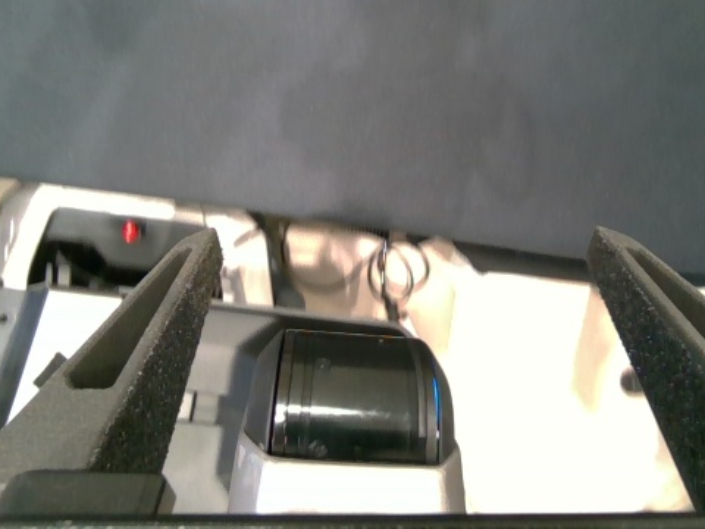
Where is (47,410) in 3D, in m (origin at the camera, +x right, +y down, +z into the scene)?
(-0.046, 0.022, 0.072)

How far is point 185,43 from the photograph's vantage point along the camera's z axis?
280 millimetres

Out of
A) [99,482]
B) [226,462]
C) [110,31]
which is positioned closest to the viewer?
[99,482]

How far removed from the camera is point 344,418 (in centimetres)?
18.9

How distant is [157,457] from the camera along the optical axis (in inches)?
3.42

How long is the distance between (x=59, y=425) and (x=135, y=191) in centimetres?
24.6

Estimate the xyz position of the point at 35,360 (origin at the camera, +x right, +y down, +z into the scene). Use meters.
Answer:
(-0.225, 0.068, 0.340)

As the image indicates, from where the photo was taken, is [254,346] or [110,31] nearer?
[110,31]

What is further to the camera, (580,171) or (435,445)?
(580,171)

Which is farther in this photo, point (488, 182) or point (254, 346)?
point (254, 346)

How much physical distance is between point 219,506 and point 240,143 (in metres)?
0.24

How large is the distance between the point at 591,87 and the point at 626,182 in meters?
0.06

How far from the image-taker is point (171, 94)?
28.3cm

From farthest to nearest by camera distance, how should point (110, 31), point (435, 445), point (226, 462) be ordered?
point (226, 462), point (110, 31), point (435, 445)

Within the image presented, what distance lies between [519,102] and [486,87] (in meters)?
0.02

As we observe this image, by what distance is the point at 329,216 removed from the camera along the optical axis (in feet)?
0.97

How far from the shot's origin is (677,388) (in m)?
0.09

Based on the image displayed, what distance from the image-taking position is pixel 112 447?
71 mm

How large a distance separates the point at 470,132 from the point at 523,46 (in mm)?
60

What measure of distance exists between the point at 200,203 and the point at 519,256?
0.708ft

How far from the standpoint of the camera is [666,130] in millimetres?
295

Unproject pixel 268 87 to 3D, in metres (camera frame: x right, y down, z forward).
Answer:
(-0.050, -0.105, 0.285)

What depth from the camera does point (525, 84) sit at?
0.29 metres
